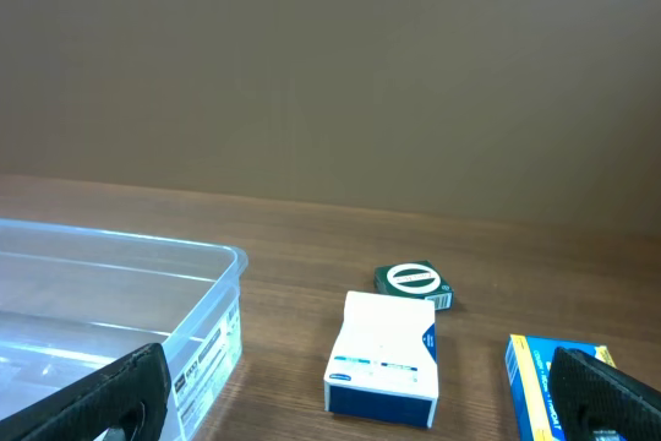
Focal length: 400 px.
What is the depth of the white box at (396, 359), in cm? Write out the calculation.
Physical size ≈ 8.0 cm
Edge pixels: (333, 350), (436, 365)
Apparent size = sqrt((436 - 333)^2 + (365 - 350)^2) = 104 px
Distance from the camera = focal length * physical size / apparent size = 400 * 8.0 / 104 = 30.8 cm
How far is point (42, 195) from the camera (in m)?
0.641
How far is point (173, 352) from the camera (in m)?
0.220
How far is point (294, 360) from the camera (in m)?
0.344
